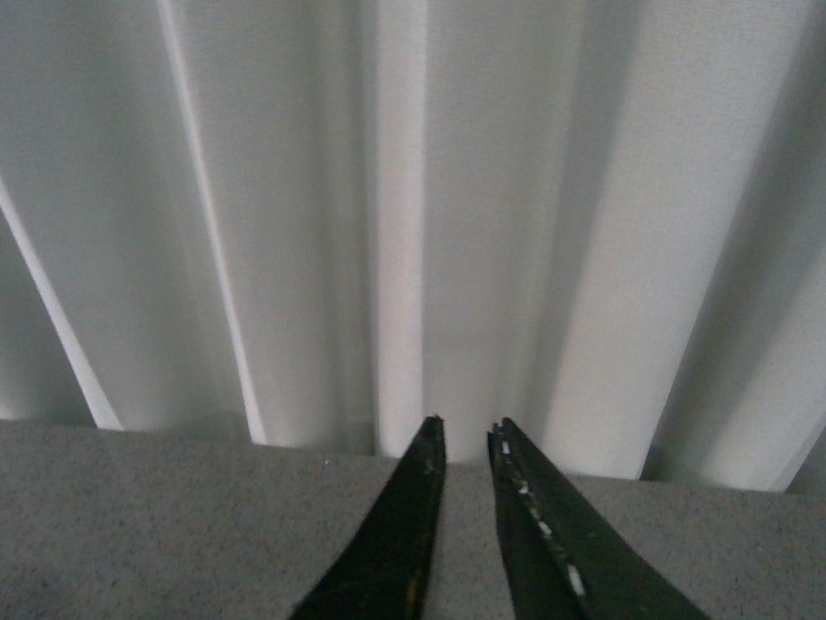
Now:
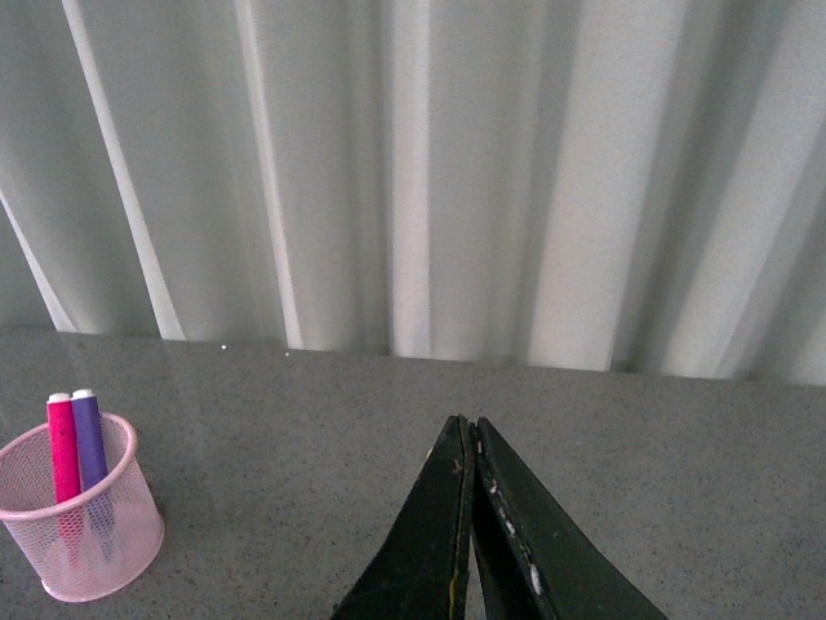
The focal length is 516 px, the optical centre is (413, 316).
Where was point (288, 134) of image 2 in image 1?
[235, 202]
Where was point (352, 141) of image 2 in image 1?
[322, 205]
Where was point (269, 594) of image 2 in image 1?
out of view
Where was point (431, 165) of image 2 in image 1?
[423, 246]
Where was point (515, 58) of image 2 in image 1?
[536, 108]
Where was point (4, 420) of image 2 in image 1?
out of view
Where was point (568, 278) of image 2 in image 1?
[596, 377]
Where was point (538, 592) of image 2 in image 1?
on the gripper
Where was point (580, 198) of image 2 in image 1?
[616, 286]
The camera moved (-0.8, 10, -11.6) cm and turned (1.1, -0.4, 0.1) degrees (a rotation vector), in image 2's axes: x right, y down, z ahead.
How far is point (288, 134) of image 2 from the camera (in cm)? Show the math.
Same point in image 1: (235, 202)
Lens distortion: small
Without the rotation = (235, 202) rotated by (-1.1, 0.4, -0.1) degrees = (240, 213)
Disparity in y = 213 - 134 = 79 px
Pixels from centre = 213 - 316 = -103 px
Depth = (focal length * move down - pixels from centre * move ahead) / disparity = (516 * 10 - (-103) * (-11.6)) / 79 = (5160 - 1194.8) / 79 = 3965.2 / 79 = 50.2 cm
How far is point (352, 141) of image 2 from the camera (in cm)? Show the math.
Same point in image 1: (322, 205)
Lens distortion: small
Without the rotation = (322, 205) rotated by (-1.1, 0.4, -0.1) degrees = (326, 216)
Disparity in y = 216 - 141 = 75 px
Pixels from centre = 216 - 316 = -100 px
Depth = (focal length * move down - pixels from centre * move ahead) / disparity = (516 * 10 - (-100) * (-11.6)) / 75 = (5160 - 1160) / 75 = 4000 / 75 = 53.3 cm
